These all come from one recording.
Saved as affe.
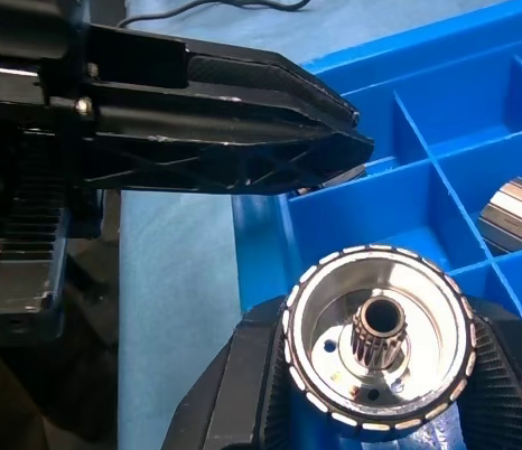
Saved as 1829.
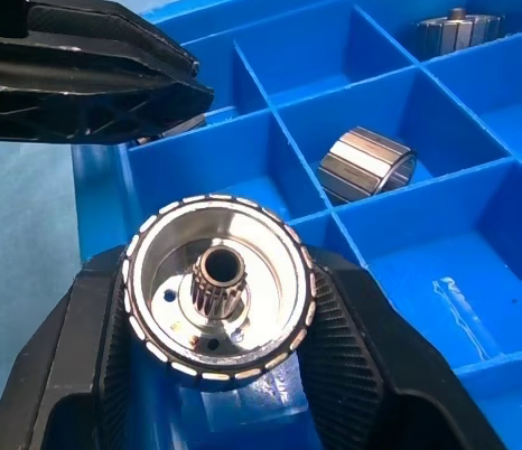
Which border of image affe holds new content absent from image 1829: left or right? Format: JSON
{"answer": "left"}

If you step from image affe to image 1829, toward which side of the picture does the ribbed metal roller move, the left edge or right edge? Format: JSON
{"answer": "left edge"}

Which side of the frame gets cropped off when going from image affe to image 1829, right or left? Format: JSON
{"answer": "left"}

